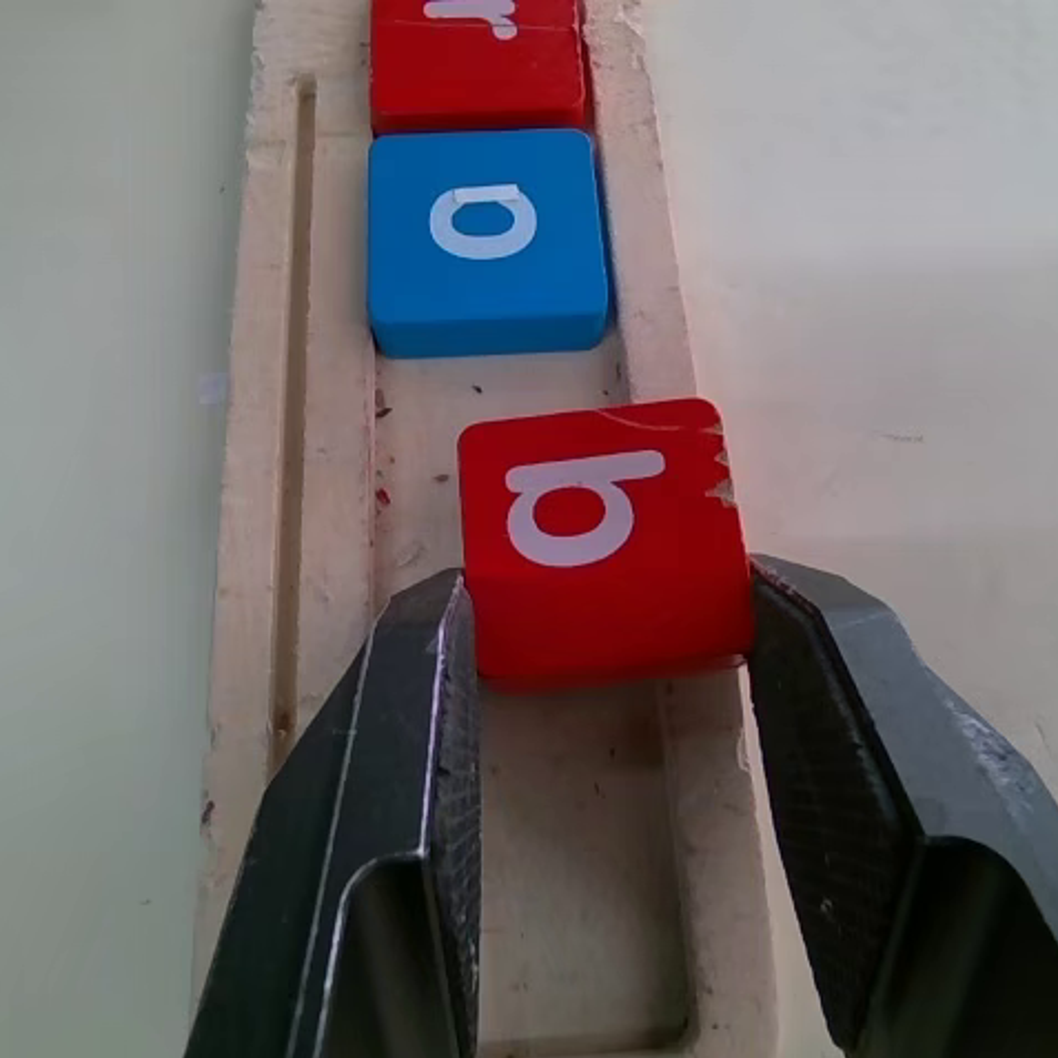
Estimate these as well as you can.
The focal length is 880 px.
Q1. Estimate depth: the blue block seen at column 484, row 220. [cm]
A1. 11.5 cm.

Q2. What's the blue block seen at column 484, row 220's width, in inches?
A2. 1.2 in.

